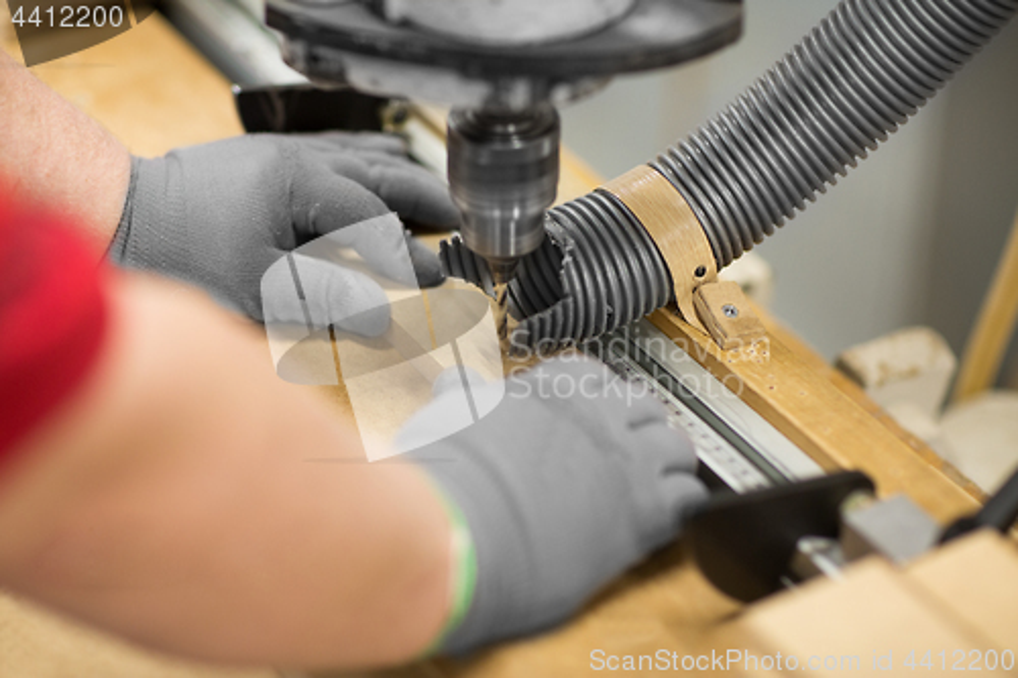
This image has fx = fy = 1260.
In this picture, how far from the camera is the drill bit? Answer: 72.4 cm.
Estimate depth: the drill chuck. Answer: 60.6 cm.
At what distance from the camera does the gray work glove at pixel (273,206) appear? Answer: 81.0 cm.
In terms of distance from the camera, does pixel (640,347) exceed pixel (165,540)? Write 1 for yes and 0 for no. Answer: 1
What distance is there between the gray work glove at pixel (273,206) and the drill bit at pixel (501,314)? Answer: 18.5 cm.
